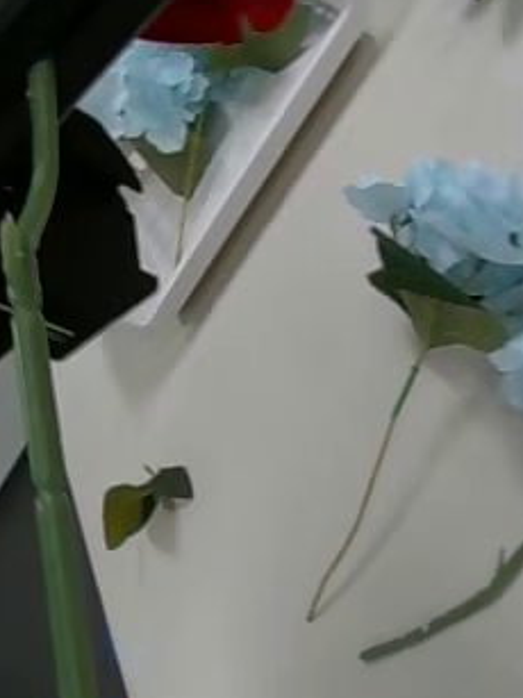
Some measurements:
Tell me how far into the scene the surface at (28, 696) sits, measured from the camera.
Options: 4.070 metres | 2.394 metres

2.394 metres

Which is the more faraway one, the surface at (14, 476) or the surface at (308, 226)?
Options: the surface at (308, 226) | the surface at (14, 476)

the surface at (14, 476)

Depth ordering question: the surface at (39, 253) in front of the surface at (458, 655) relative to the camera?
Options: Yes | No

Yes

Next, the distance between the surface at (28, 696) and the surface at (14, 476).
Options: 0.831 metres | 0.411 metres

0.831 metres

